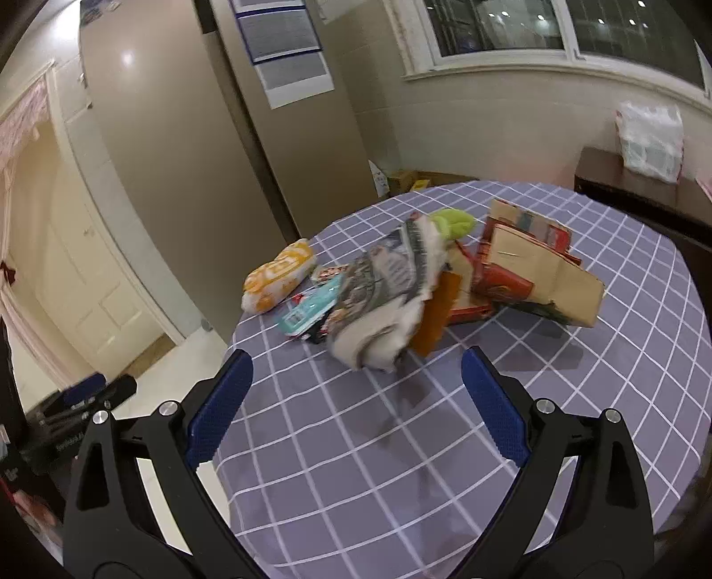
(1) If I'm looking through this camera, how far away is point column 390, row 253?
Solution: around 220 millimetres
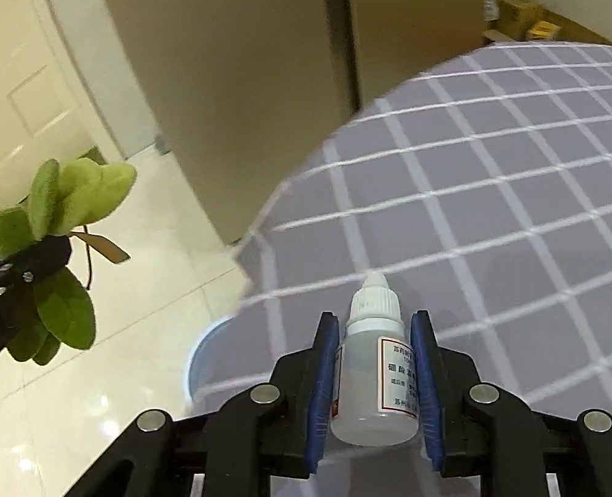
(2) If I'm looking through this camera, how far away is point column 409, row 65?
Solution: around 864 millimetres
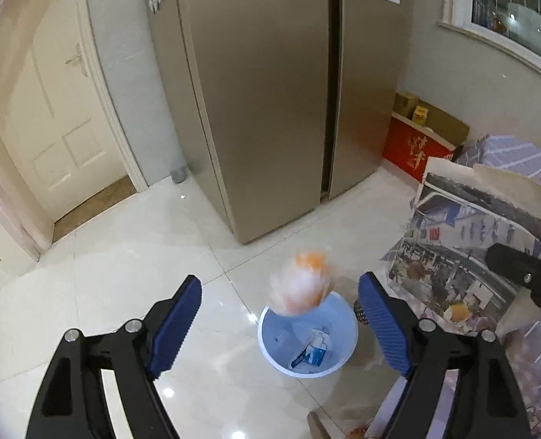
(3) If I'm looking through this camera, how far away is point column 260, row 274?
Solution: around 923 millimetres
